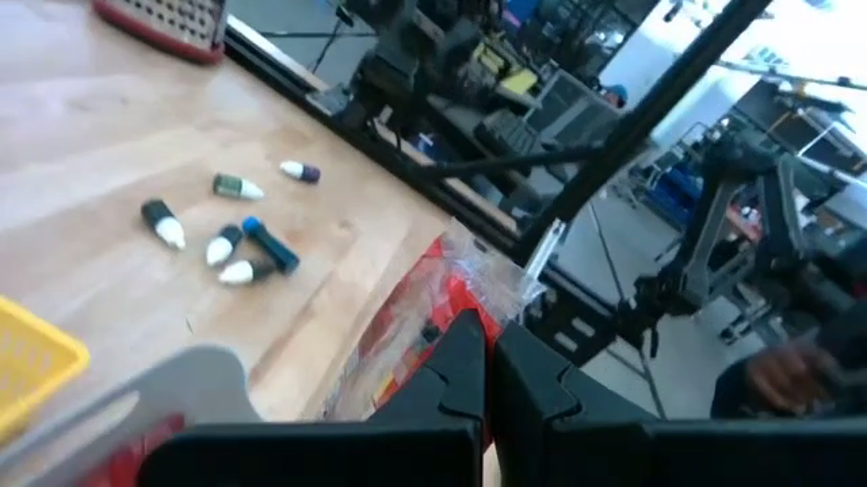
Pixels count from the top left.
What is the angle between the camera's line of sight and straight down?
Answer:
approx. 62°
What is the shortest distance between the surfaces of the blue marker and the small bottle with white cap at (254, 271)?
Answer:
approx. 0.016 m
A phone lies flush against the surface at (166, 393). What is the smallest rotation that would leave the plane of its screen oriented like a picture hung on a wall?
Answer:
approx. 17°
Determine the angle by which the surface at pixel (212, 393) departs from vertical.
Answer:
approx. 18°
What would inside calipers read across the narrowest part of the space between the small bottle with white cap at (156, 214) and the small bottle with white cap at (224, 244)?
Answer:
approx. 0.017 m
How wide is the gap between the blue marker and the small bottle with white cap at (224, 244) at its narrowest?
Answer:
approx. 0.011 m
